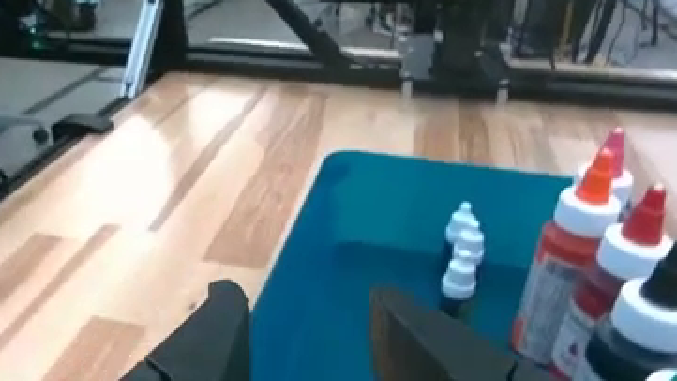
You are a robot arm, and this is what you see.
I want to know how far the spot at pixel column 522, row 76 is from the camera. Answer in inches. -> Depth: 30.4 inches.
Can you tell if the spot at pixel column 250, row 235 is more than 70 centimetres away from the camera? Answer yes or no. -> No
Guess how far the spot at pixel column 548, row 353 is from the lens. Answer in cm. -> Estimated at 34.4 centimetres.
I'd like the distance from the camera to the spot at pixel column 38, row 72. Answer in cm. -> About 336.6 centimetres.
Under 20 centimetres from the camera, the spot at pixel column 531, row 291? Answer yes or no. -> No
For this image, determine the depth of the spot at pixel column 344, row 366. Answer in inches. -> About 13.3 inches.
